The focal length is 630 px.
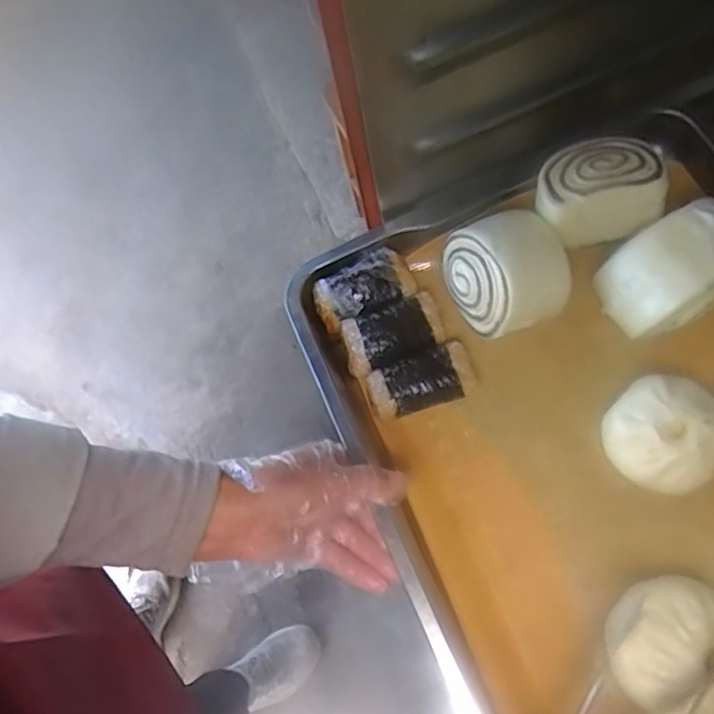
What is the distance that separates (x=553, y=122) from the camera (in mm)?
478

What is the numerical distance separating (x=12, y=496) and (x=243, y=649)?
901 mm

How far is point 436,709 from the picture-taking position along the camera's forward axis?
108.8 cm

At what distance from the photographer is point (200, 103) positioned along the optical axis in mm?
1426

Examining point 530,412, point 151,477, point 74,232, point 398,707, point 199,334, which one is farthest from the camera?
point 74,232

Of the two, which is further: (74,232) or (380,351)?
(74,232)

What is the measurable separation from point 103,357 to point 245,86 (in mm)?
711

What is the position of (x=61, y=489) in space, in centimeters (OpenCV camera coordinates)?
(-17.0, 7.6, 35.9)

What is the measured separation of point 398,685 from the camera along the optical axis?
110.6 centimetres

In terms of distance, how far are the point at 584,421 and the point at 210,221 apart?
39.72 inches

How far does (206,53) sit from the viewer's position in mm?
1479

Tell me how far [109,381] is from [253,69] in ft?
2.639

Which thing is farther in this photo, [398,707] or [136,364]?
[136,364]

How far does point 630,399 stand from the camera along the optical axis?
1.532ft

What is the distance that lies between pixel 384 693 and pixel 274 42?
1.406m

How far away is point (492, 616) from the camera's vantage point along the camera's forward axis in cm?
45.9

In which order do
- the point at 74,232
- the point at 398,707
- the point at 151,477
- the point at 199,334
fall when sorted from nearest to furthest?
1. the point at 151,477
2. the point at 398,707
3. the point at 199,334
4. the point at 74,232

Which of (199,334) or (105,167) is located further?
(105,167)

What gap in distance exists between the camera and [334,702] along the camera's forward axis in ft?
3.652

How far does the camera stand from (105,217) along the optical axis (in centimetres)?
138.5

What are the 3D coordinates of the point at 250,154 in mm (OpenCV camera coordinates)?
(-239, -457, 1410)

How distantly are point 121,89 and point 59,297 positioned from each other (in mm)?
484

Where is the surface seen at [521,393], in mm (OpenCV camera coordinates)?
(136, 30, 515)
